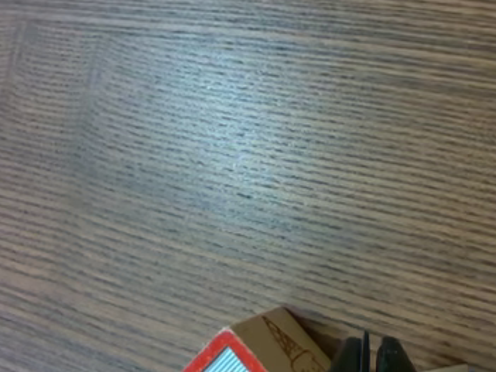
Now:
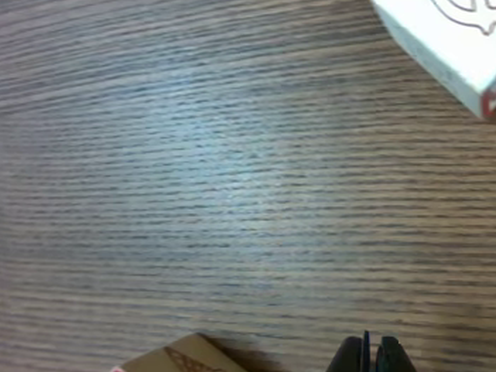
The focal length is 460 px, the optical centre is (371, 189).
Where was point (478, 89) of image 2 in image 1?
out of view
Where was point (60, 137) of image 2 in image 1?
[180, 73]
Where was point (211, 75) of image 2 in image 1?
[364, 54]
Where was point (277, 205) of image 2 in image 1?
[404, 202]
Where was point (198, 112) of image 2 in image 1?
[341, 87]
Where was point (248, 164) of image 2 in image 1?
[382, 153]
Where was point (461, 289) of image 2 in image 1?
out of view
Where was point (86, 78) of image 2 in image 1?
[225, 21]
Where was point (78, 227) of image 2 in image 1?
[178, 168]
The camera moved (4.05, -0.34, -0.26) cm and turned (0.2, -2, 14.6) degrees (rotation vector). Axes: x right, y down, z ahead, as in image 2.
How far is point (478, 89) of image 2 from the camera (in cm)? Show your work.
Same point in image 1: out of view, so can't triangulate
Depth by eye ≈ 8.6 cm
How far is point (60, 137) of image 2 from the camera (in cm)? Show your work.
Same point in image 1: (180, 73)
Lens distortion: small
Without the rotation = (180, 73) rotated by (-0.2, 2, -14.6) degrees = (176, 125)
Shift in x = 176 - 60 = 116 px
Pixels from centre = 176 - 371 = -195 px
Depth = (focal length · move right - pixels from centre · move ahead) / shift = (460 · 4.05 - (-195) · (-0.26)) / 116 = (1863 - 50.7) / 116 = 1812.3 / 116 = 15.6 cm
